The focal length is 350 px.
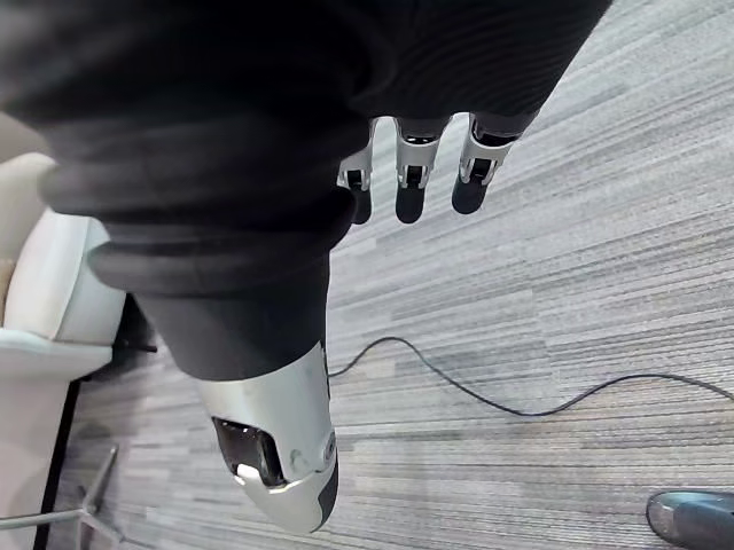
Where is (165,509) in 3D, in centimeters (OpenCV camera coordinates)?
(-58.0, 67.0, 104.8)

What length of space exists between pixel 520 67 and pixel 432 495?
677mm

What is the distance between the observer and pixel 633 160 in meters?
0.571

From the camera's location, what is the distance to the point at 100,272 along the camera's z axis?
62 mm

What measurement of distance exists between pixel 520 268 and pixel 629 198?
19.3cm

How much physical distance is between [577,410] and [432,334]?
26.5 cm

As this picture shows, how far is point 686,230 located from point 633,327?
0.525 feet

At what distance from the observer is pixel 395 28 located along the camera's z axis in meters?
0.055

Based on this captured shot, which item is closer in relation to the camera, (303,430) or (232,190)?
(232,190)

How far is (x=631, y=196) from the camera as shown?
1.832 feet

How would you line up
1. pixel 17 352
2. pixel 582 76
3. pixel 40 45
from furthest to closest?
pixel 17 352 → pixel 582 76 → pixel 40 45

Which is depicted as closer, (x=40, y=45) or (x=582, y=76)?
(x=40, y=45)

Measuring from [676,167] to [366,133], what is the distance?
696 millimetres

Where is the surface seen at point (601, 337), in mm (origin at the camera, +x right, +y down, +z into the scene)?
(370, 75, 528)

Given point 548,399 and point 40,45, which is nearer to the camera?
point 40,45

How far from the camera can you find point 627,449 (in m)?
0.475

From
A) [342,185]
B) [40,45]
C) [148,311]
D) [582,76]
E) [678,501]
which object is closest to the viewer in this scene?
[40,45]

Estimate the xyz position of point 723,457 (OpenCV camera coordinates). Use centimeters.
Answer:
(45.0, 21.0, 41.6)

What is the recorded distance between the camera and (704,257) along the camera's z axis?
0.483 meters

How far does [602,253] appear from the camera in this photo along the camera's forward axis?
55.9 cm

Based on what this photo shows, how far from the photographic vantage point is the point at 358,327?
81.0 centimetres

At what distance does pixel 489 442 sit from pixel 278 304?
0.618 metres

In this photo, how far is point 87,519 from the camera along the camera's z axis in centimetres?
121.3
